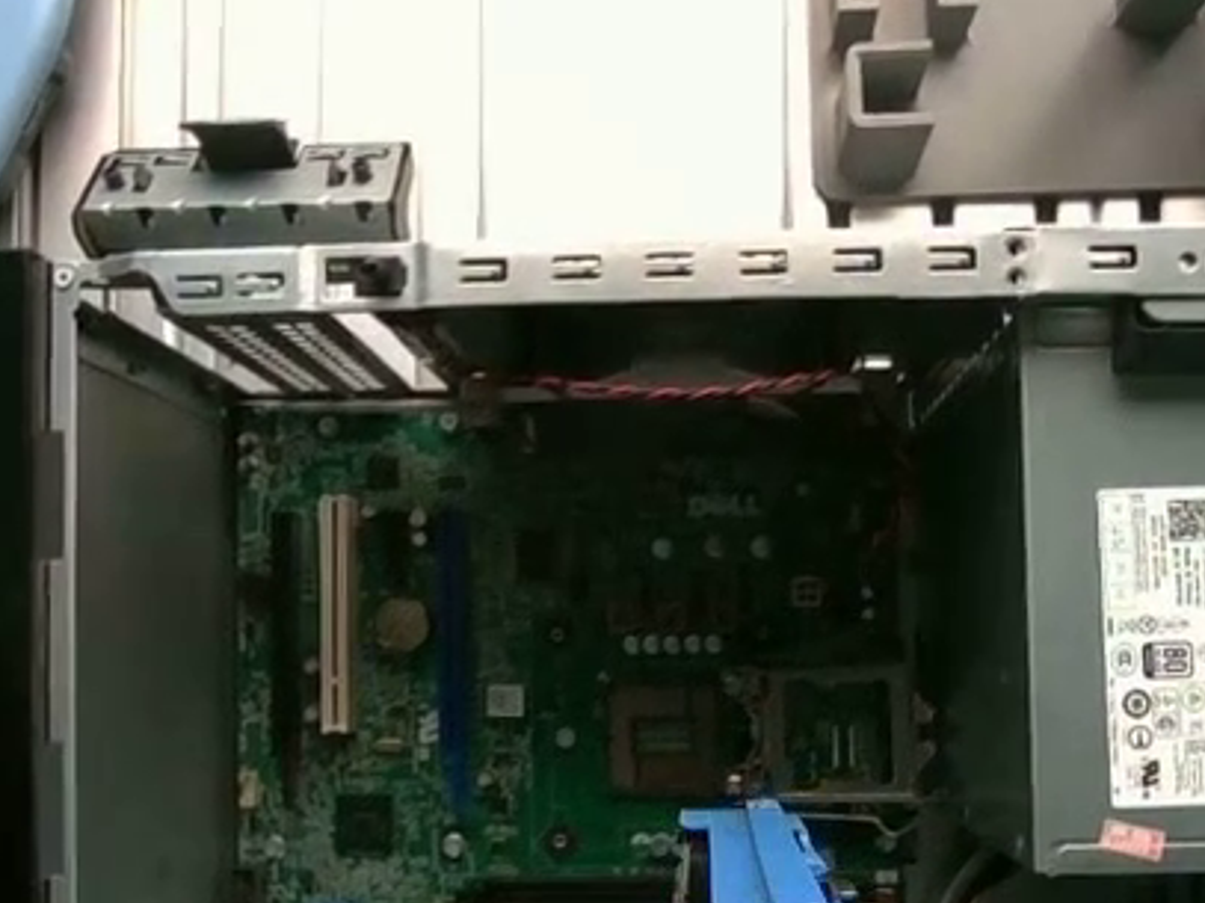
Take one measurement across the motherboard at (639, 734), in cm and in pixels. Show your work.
Physical size ≈ 24.6 cm
Endpoints: (241, 734), (925, 734)
Size in pixels = 925 - 241 = 684 px
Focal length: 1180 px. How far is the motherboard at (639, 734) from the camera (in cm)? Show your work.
Distance from the camera = focal length * physical size / size in pixels = 1180 * 24.6 / 684 = 42.4 cm
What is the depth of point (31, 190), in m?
0.457
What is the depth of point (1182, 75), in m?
0.440
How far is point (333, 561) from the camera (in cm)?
41.6
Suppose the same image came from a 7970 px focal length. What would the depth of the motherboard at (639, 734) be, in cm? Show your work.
Distance from the camera = focal length * physical size / size in pixels = 7970 * 24.6 / 684 = 286.6 cm
